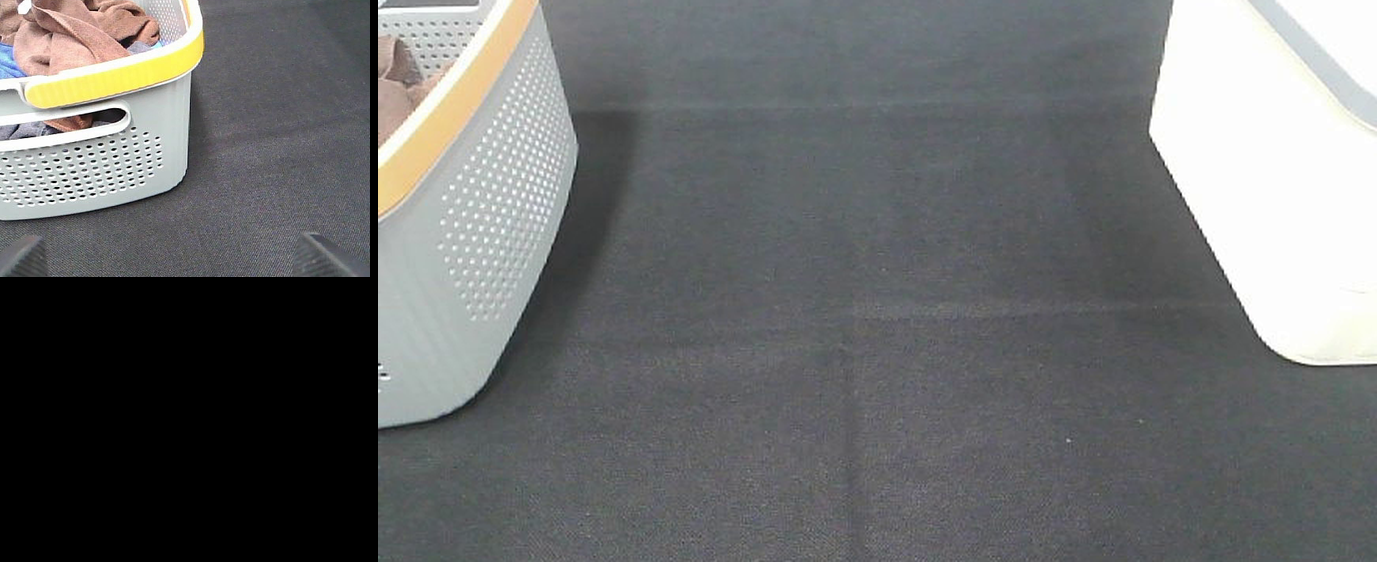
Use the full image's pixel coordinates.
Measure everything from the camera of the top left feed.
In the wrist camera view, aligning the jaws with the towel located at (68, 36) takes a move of 10 centimetres left and 5 centimetres up.
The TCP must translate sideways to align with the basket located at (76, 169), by 8 centimetres left.
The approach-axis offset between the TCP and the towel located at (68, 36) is 34 centimetres.
